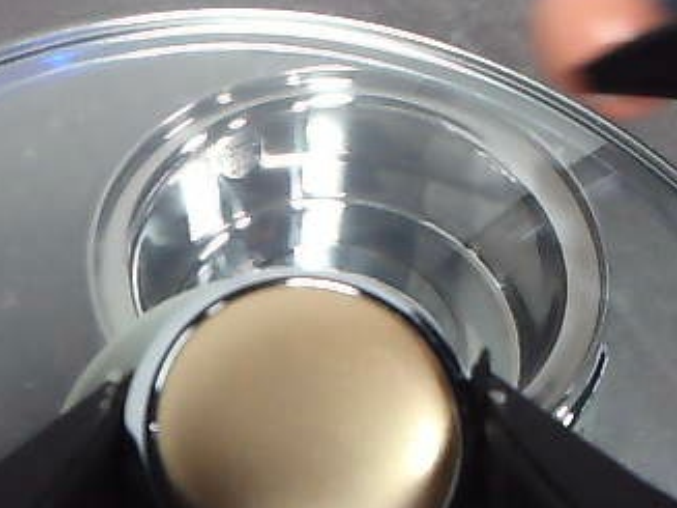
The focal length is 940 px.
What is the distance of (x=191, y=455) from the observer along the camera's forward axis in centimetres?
10.4

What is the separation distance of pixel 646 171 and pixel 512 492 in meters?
0.11

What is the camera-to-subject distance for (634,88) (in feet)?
0.99

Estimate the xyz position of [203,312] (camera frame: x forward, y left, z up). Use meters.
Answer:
(0.114, 0.016, -0.007)

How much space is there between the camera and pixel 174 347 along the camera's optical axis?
111mm

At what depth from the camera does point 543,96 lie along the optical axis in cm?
20.3

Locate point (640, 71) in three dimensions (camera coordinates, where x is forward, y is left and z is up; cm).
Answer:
(29.8, -9.5, 5.7)

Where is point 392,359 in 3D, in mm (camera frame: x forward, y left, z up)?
(112, -6, -13)

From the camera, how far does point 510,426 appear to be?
0.363ft

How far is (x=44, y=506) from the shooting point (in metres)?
0.09

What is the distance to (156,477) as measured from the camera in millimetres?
103

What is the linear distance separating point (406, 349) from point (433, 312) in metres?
0.09

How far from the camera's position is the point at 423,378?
112 mm

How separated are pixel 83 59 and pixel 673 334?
37.4 cm

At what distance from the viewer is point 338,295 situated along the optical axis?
117 millimetres

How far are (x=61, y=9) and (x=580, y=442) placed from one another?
72.3cm

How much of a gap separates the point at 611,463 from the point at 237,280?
48 millimetres

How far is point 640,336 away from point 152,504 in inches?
16.60
